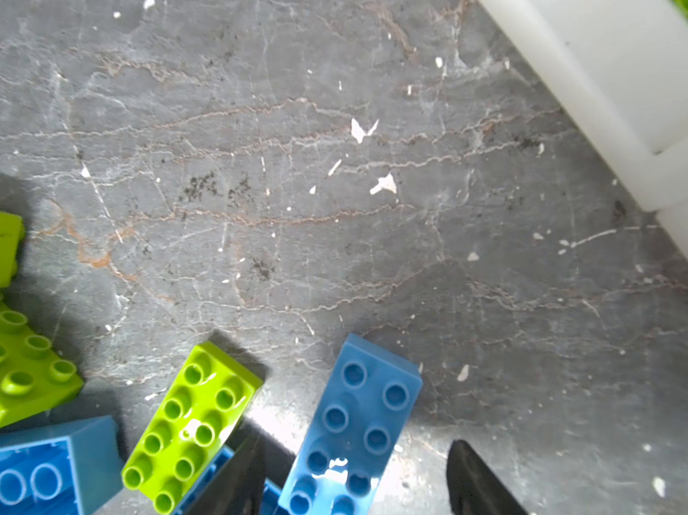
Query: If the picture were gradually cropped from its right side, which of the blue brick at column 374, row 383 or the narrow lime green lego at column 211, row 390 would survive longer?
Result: the narrow lime green lego
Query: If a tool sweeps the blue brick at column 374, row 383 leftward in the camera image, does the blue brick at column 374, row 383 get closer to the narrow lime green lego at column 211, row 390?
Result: yes
